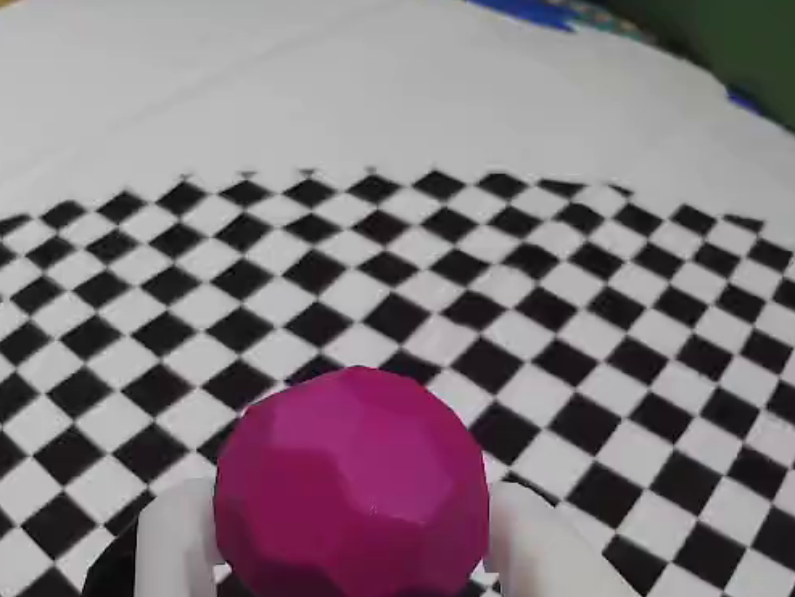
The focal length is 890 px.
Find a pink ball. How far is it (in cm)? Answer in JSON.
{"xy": [354, 491], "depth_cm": 10.1}
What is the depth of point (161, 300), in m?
0.32
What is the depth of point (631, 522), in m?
0.26
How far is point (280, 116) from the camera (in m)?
0.42
